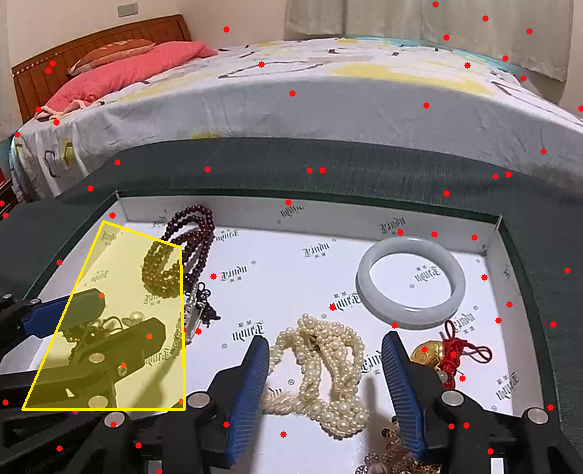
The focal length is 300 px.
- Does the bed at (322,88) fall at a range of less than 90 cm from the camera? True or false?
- True
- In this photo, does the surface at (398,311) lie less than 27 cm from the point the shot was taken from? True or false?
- True
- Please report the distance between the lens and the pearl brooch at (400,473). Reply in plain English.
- 8.5 cm from the camera.
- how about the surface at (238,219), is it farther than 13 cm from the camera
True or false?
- True
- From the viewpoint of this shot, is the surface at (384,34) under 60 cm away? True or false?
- False
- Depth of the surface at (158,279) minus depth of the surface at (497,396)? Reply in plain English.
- It's 8.2 cm deeper.
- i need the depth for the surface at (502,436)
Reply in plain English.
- Around 4.9 cm.
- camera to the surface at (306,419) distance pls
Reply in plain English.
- 12.1 cm.
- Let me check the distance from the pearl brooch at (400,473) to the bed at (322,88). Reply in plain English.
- 42.9 cm
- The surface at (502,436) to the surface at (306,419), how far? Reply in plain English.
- Roughly 9.3 cm.
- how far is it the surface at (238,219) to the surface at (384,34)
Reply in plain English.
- roughly 166.0 cm
